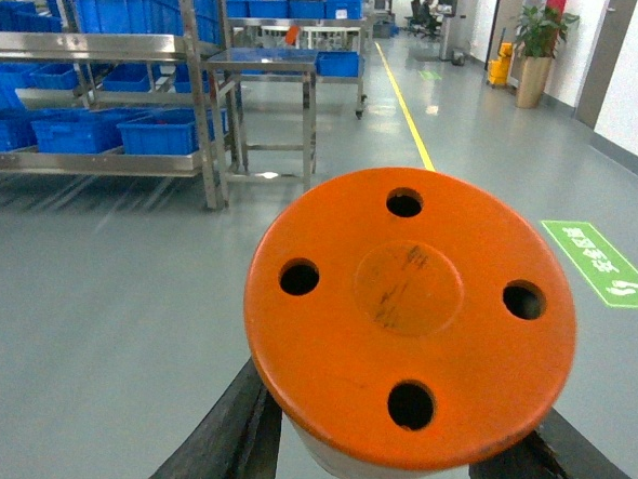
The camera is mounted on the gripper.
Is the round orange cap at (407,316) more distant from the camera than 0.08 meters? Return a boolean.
False
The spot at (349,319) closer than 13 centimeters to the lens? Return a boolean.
True
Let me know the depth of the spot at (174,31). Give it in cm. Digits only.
212.3
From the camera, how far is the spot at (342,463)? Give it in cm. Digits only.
6.7
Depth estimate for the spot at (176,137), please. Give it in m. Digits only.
2.163
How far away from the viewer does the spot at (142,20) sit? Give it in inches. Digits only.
74.2
